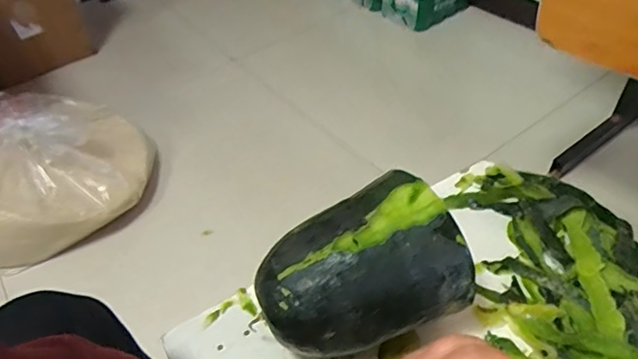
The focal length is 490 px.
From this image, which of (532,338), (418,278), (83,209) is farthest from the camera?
(83,209)

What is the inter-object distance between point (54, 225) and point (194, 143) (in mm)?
415

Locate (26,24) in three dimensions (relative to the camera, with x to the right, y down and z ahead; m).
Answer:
(-0.914, -0.484, 1.505)

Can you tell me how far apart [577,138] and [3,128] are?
125.7 centimetres

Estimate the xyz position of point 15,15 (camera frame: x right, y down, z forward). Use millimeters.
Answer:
(-919, -497, 1456)

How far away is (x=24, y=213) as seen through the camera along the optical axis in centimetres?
97.1

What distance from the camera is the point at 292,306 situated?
0.506m

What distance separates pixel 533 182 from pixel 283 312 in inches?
17.20

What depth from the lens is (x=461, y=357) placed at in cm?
38.1

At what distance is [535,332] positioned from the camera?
58.3 centimetres

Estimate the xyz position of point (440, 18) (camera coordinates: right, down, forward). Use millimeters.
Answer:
(379, -504, 1533)

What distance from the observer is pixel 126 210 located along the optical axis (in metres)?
1.079

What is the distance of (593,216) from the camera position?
653mm

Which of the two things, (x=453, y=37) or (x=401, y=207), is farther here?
(x=453, y=37)

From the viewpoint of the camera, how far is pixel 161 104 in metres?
1.530

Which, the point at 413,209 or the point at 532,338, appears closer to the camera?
the point at 413,209

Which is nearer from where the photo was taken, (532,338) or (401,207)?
(401,207)

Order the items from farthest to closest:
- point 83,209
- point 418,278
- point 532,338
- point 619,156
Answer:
point 619,156
point 83,209
point 532,338
point 418,278

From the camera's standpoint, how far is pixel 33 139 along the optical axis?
1022 millimetres

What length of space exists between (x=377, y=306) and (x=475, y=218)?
10.75 inches

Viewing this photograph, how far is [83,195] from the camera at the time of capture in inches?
41.13

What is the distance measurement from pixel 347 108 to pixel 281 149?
32.4cm

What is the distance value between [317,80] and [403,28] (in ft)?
1.059
